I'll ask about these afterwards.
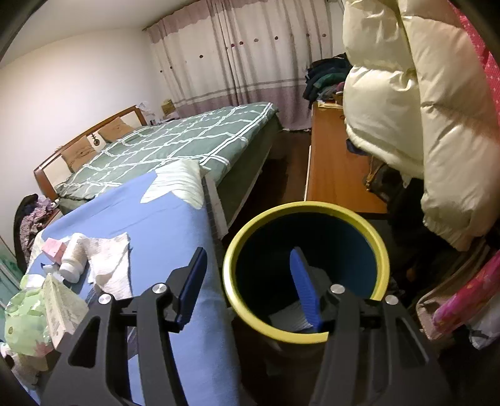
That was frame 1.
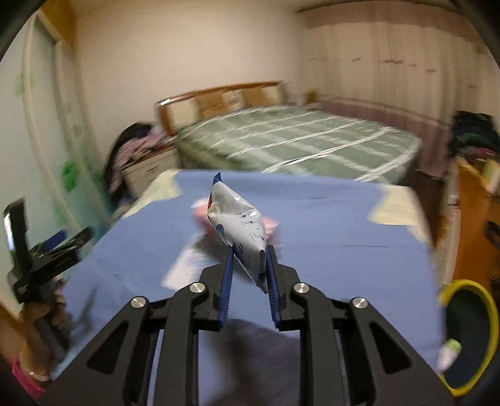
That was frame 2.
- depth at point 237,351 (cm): 16
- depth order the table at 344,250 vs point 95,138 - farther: point 95,138
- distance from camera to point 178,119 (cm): 210
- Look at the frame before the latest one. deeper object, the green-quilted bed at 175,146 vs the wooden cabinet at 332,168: green-quilted bed
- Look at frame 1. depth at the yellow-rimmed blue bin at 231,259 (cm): 27
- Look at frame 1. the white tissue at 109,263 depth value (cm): 22
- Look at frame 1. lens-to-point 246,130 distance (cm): 121
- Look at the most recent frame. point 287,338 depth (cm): 16
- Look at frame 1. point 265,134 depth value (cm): 155
